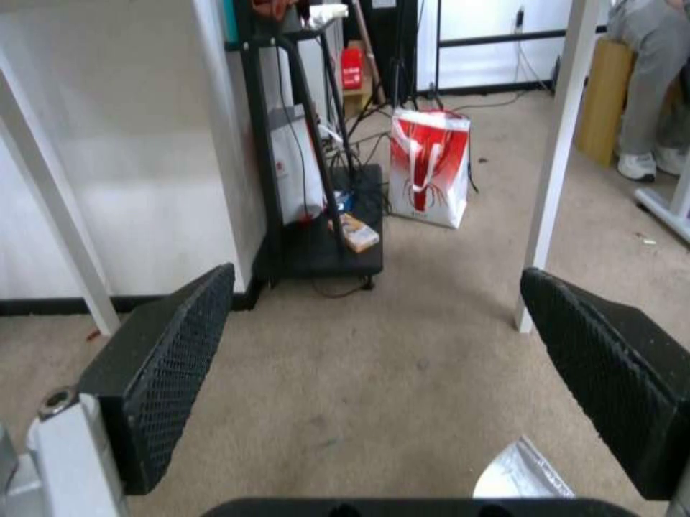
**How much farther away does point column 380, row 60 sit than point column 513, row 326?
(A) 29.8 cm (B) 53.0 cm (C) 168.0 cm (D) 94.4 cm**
C

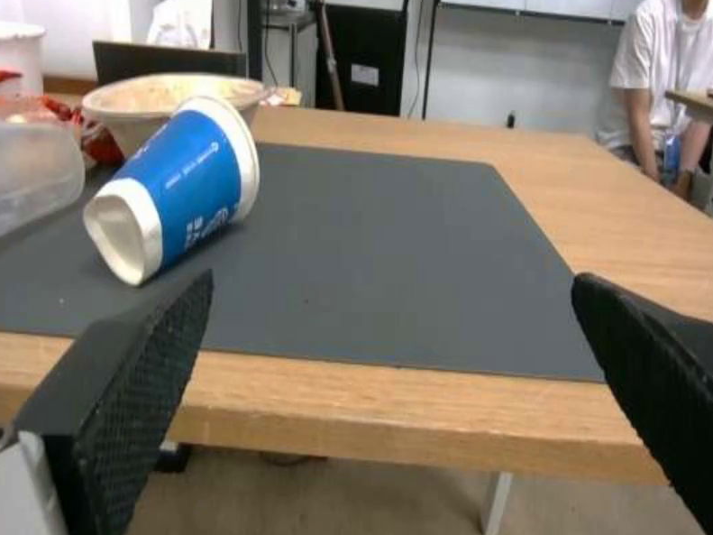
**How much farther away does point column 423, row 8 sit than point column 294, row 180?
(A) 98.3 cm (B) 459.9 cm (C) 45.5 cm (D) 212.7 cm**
D

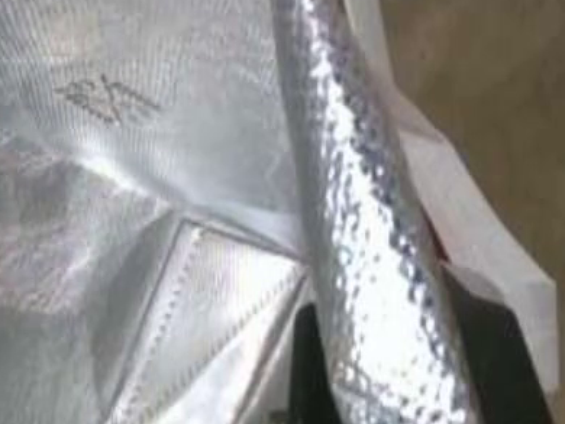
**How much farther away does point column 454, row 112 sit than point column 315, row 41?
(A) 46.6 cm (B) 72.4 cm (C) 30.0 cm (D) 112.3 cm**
D

